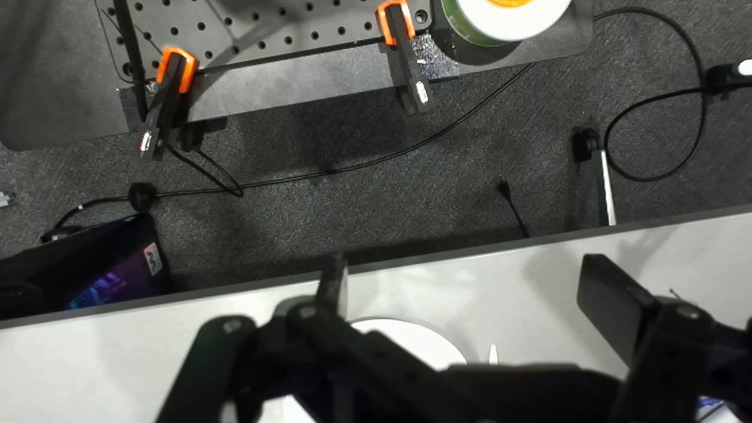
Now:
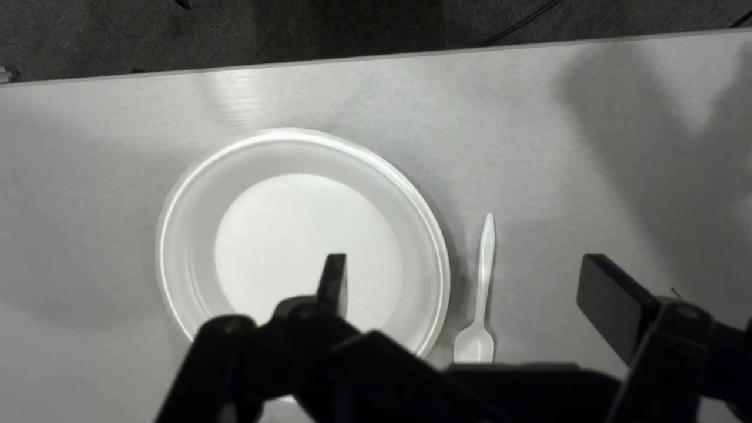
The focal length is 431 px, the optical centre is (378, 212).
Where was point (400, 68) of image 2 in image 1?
[433, 270]
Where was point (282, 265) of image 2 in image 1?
hidden
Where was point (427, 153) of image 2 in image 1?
[454, 314]
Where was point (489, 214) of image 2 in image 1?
[491, 346]
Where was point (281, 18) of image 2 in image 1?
[265, 126]
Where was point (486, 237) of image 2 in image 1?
[493, 358]
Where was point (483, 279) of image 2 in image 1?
hidden
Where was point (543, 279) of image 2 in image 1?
hidden
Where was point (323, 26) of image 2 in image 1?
[303, 130]
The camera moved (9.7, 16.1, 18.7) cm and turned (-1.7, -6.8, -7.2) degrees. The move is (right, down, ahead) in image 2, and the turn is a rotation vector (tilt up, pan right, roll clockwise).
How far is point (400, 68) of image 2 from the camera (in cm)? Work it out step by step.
Match in image 1: (433, 270)
Lens distortion: small
Without the rotation = (433, 270) rotated by (1.7, 6.8, 7.2) degrees = (478, 268)
Shift in y = 268 - 68 = 200 px
Pixels from centre = 268 - 212 = 56 px
Depth = (focal length · move down - pixels from centre · move ahead) / shift = (431 · 16.1 - 56 · 18.7) / 200 = (6939.1 - 1047.2) / 200 = 5891.9 / 200 = 29.5 cm
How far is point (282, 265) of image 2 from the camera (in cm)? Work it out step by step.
Match in image 1: hidden, so can't triangulate
Depth ≈ 34.3 cm
